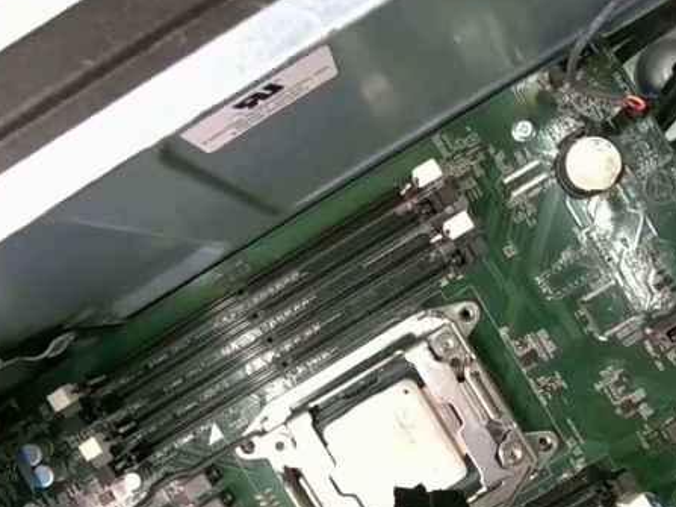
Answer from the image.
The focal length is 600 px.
Q1. I wonder if point 495,469 is further away from the camera than point 389,106.
A1. Yep.

Q2. Depth of point 368,282 from the viewer? Give it in centimetres.
A2. It's roughly 21.7 centimetres from the lens.

Q3. depth from camera for point 328,38
Give it in centimetres.
A3. Its depth is about 7.4 centimetres.

Q4. Let me know the depth of point 638,498. Give it in centimetres.
A4. Depth: 18.9 centimetres.

Q5. How far from the camera would you say point 23,309 is? Give it in centimetres.
A5. Depth: 16.2 centimetres.

Q6. I want to know how far point 619,65 is from the camera. Give it in centimetres.
A6. About 21.3 centimetres from the camera.

Q7. How far is point 495,469 located from point 389,106? Give it in centimetres.
A7. Around 13.0 centimetres.

